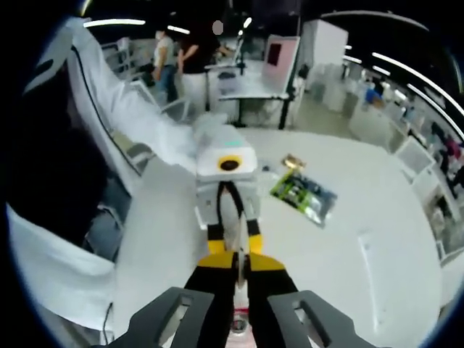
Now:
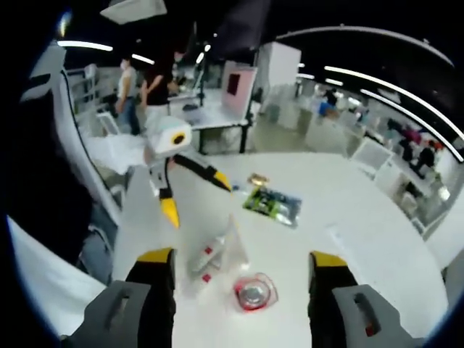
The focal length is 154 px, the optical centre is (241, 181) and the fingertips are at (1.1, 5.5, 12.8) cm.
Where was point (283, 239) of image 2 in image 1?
[310, 238]
